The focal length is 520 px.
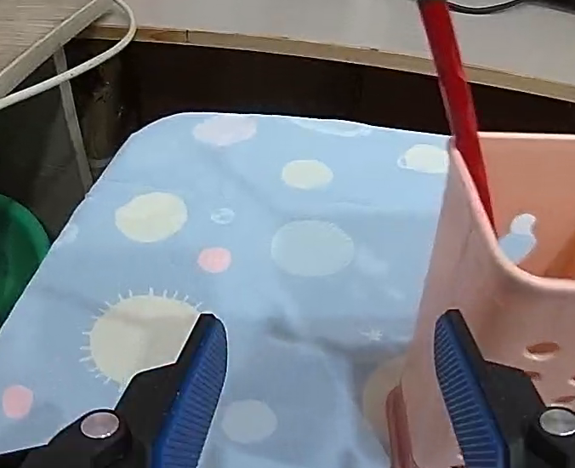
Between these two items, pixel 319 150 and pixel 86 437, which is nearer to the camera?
pixel 86 437

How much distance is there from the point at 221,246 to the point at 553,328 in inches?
8.83

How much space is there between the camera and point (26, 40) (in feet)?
1.20

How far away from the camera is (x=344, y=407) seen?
0.24m

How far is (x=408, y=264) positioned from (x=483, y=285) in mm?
186

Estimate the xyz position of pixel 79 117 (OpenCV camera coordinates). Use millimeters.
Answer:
(-251, -134, 581)

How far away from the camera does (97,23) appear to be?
0.44 metres

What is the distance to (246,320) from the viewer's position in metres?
0.27

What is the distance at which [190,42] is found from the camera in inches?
17.59

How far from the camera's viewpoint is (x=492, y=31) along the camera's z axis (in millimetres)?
464

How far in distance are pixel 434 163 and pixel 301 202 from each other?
0.346 feet

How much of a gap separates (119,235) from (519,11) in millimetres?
491

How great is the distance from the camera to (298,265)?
300 millimetres

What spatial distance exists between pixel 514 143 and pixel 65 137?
0.51m

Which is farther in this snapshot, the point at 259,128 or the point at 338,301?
the point at 259,128

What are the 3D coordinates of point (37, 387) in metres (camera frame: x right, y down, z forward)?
(-0.127, 0.080, 0.236)

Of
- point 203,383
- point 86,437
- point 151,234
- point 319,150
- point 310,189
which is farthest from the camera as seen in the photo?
point 319,150

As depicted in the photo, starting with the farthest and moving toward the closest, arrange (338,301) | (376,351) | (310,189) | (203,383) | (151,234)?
1. (310,189)
2. (151,234)
3. (338,301)
4. (376,351)
5. (203,383)

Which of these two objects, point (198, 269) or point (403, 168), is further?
point (403, 168)

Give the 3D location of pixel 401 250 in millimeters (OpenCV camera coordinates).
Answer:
(68, 10, 308)

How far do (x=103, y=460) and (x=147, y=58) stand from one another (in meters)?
0.58

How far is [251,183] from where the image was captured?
1.152 feet

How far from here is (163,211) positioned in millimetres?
331
